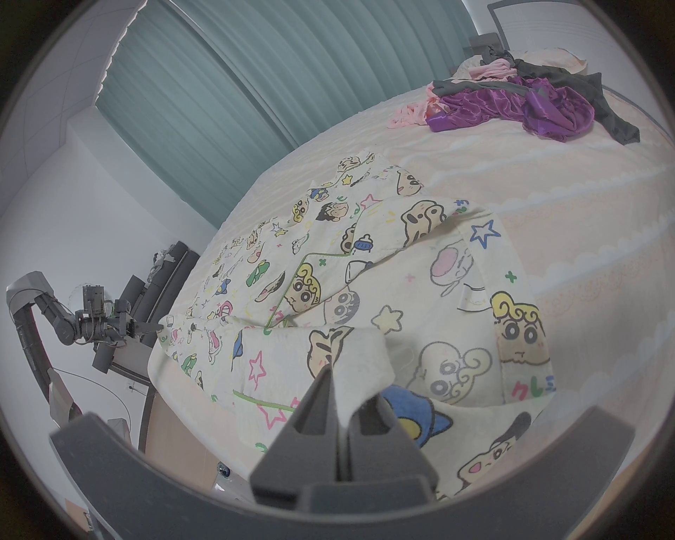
Input: What's the camera's distance to pixel 267,173 in m? Return JSON.
Output: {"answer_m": 1.07}
Input: Relative to the camera, is pixel 258,157 nearer than pixel 375,335? Return JSON.
Output: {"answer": false}
Input: At what distance from the camera does pixel 245,142 appear in m? Return JSON.
Output: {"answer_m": 1.35}
Input: Camera-to-pixel 212,177 range in m? Return JSON.
Output: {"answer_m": 1.65}
Input: What's the distance to pixel 287,142 from the camera position in m? Return JSON.
Output: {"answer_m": 1.36}
Input: camera to pixel 384,250 distance pls
In m, please. Return JSON.
Output: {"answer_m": 0.16}
